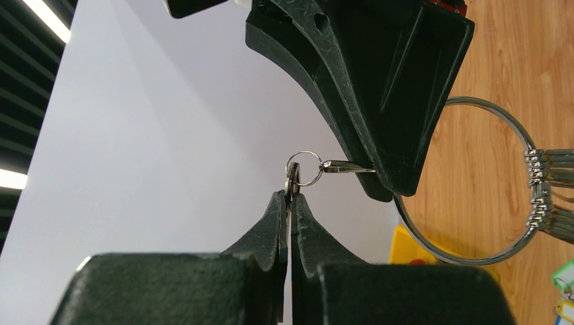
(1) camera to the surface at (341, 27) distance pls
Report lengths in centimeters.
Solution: 12.6
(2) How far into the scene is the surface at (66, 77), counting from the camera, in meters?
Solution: 0.766
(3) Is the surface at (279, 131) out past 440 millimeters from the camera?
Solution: Yes
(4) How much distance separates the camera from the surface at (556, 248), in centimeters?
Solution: 38.1
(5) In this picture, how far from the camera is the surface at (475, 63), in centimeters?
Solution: 57.3
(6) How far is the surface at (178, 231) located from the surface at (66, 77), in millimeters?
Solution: 509
